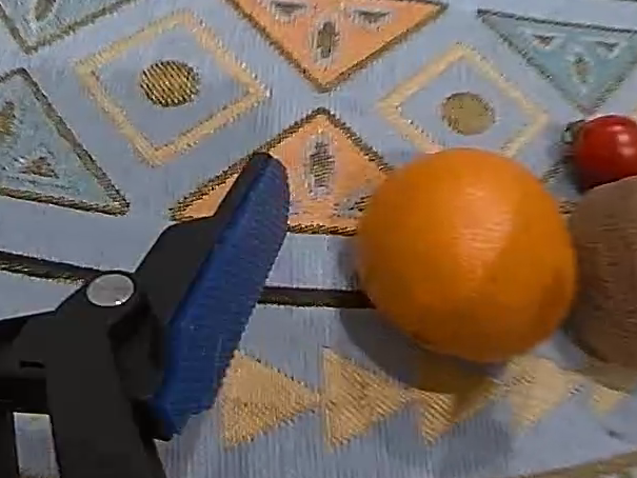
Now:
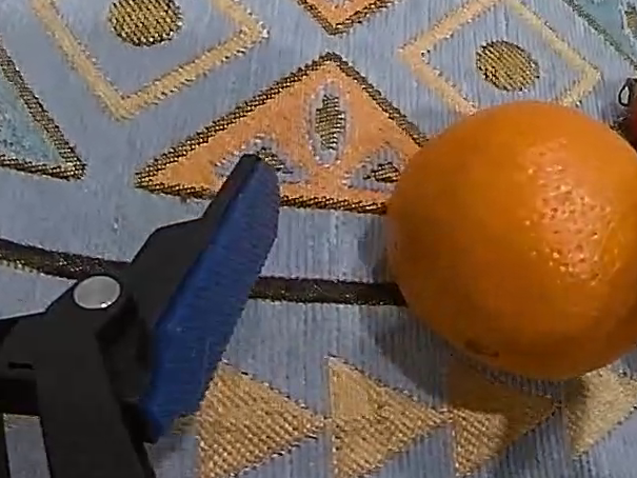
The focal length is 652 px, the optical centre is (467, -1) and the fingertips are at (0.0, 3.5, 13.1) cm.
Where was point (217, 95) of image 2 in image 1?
[231, 145]
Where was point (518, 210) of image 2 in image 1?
[452, 235]
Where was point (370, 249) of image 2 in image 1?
[350, 263]
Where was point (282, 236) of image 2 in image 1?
[284, 254]
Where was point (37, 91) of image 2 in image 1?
[86, 145]
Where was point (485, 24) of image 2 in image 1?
[450, 78]
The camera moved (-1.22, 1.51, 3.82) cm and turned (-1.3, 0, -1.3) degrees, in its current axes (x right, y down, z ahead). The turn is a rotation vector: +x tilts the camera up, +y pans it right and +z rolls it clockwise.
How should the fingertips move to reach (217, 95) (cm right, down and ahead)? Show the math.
Match in image 1: (231, 145)
Lens distortion: too large to triangulate
Estimated depth ≈ 14.7 cm
Right of the camera ≈ -6.0 cm
Down from the camera ≈ 2.3 cm
From the fingertips = (right, down, depth) - fingertips = (-6.0, 2.3, 14.7) - (0.0, 3.5, 13.1) = (-6.0, -1.2, 1.6) cm
Between the fingers? no
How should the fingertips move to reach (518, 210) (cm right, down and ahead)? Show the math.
Match in image 1: (452, 235)
Lens distortion: small
Without the rotation = (452, 235) rotated by (1.3, 0, 1.3) degrees = (447, 218)
Shift in x = 447 - 518 = -71 px
Pixels from centre = 447 - 467 = -20 px
Depth = (focal length * move right - pixels from centre * move ahead) / shift = (652 * (-1.22) - (-20) * 3.82) / (-71) = (-795.44 - (-76.4)) / (-71) = -719.04 / (-71) = 10.1 cm
Right of the camera = (x - centre x) * depth / focal length = (518 - 467) * 10.1 / 652 = 0.8 cm
Down from the camera = (y - centre y) * depth / focal length = (210 - (-1)) * 10.1 / 652 = 3.3 cm
From the fingertips = (right, down, depth) - fingertips = (0.8, 3.3, 10.1) - (0.0, 3.5, 13.1) = (0.8, -0.2, -3.0) cm
Between the fingers? maybe
